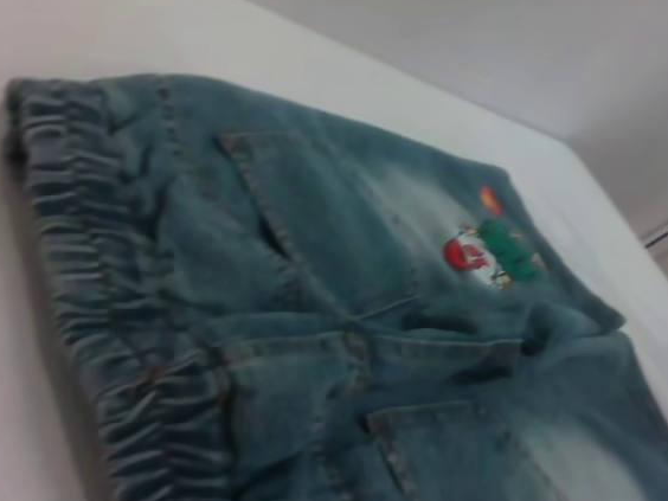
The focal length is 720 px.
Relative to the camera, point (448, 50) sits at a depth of 65 centimeters.
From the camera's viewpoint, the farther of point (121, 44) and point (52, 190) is point (121, 44).
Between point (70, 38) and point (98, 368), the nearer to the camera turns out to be point (98, 368).
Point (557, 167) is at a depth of 85 centimeters.
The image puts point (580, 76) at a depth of 75 centimeters.
